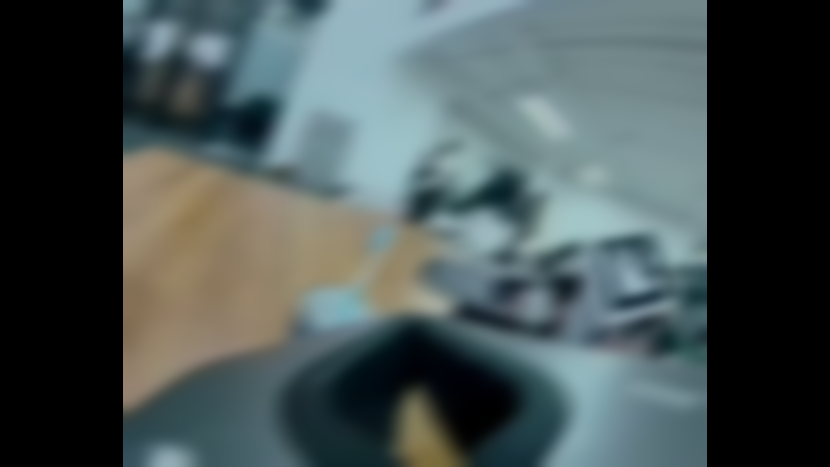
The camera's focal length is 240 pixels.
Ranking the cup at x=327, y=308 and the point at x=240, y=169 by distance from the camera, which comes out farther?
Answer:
In this photo, of the cup at x=327, y=308 and the point at x=240, y=169, the more distant one is the point at x=240, y=169.
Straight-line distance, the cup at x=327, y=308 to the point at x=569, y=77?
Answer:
The segment joining the cup at x=327, y=308 and the point at x=569, y=77 has a length of 323 cm.
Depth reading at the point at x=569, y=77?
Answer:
The point at x=569, y=77 sits 211 cm from the camera.
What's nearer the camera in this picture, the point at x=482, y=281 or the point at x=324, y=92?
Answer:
Of the point at x=482, y=281 and the point at x=324, y=92, the one in front from the camera's view is the point at x=482, y=281.
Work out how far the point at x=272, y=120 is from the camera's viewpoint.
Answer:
The estimated depth of the point at x=272, y=120 from the camera is 283 cm.
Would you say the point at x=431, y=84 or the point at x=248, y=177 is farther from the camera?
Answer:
Comparing the point at x=248, y=177 and the point at x=431, y=84, the more distant object is the point at x=431, y=84.
